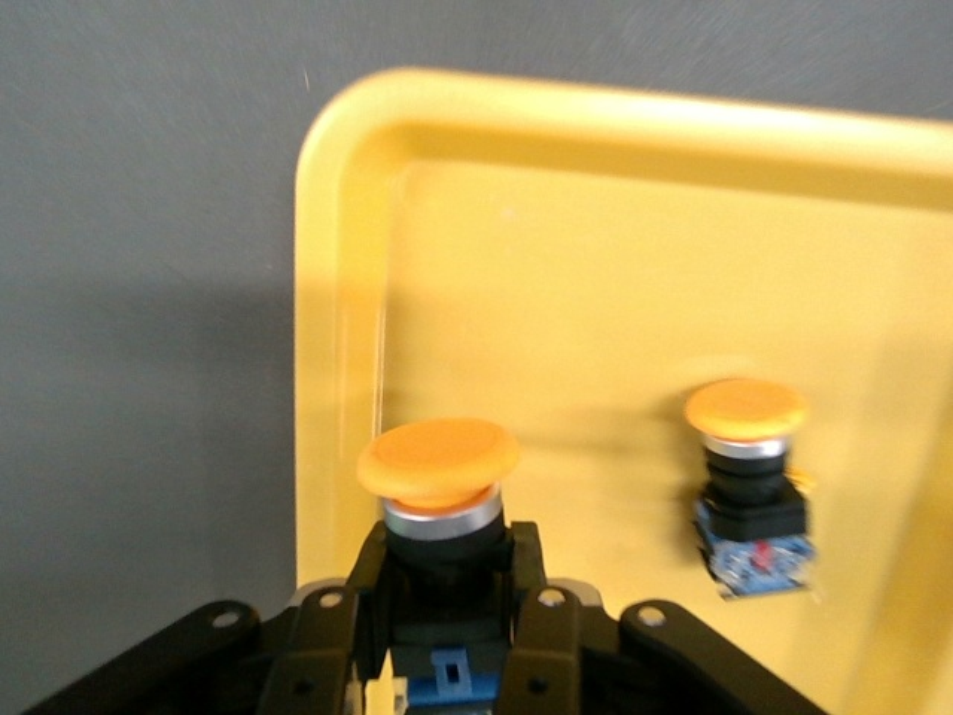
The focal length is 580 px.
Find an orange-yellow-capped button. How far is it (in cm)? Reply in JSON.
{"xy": [435, 465], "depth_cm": 13.6}
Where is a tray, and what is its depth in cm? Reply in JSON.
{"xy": [541, 259], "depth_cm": 21.2}
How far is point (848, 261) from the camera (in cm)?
20.7
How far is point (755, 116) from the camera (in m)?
0.168
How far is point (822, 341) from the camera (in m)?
0.215
